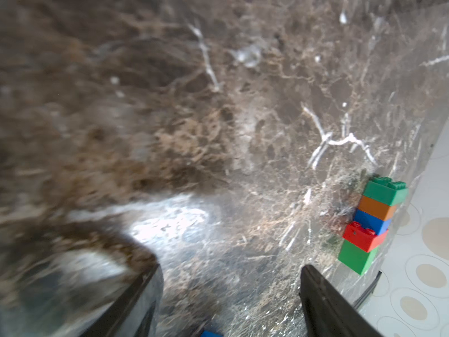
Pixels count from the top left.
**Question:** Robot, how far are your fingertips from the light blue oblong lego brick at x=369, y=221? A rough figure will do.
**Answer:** ~24cm

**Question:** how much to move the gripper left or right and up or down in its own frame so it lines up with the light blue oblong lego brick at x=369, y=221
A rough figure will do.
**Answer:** 18cm right, 8cm down

